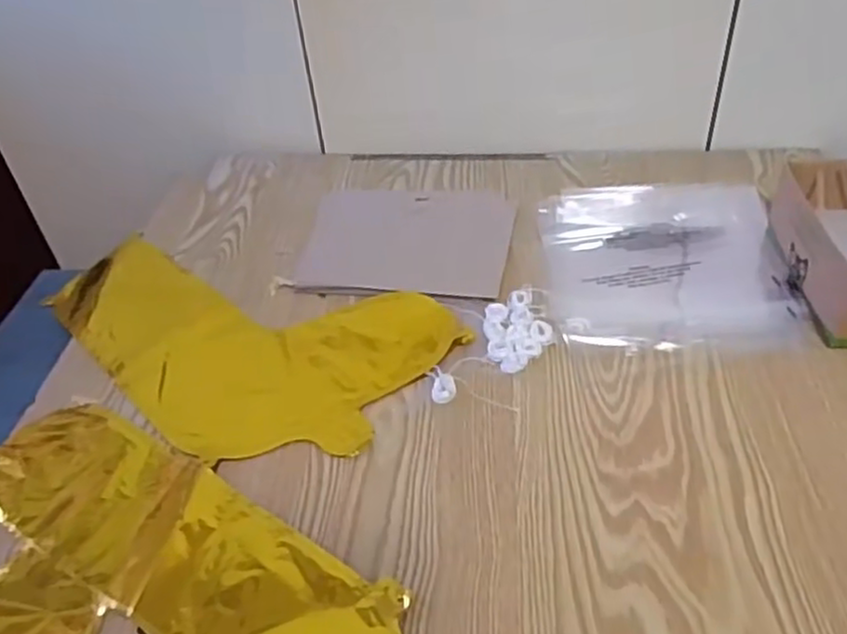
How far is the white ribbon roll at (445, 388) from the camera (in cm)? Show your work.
Endpoints: (441, 372), (441, 404)
Actual size ≈ 2.6 cm
Size in the image = 404 − 372 = 32 px
Focal length ≈ 710 px
Distance from the camera = focal length × actual size ÷ size in the image = 710 × 2.6 ÷ 32 = 57.7 cm
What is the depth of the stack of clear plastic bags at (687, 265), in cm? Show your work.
Endpoints: (547, 274), (786, 265)
Actual size ≈ 22.3 cm
Size in the image = √((786 − 547)² + (274 − 265)²) = 239 px
Distance from the camera = focal length × actual size ÷ size in the image = 710 × 22.3 ÷ 239 = 66.2 cm
